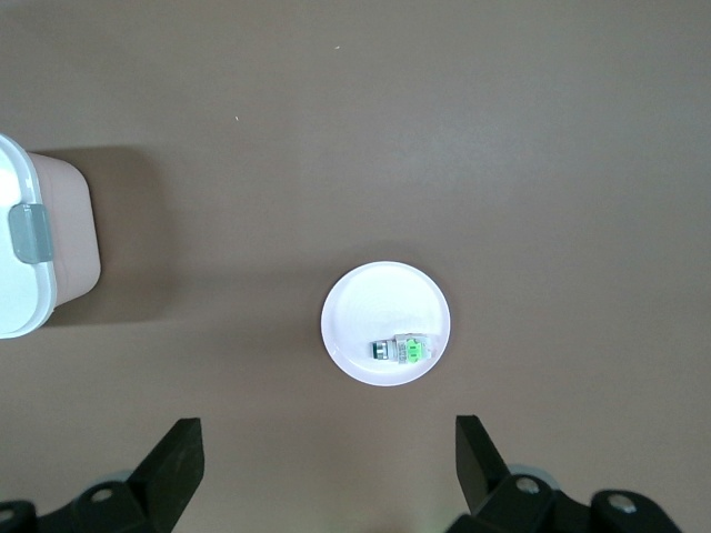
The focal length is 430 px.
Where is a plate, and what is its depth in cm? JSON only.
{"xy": [383, 300], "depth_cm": 61.9}
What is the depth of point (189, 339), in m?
0.65
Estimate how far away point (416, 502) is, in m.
0.68
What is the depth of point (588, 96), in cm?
57.4
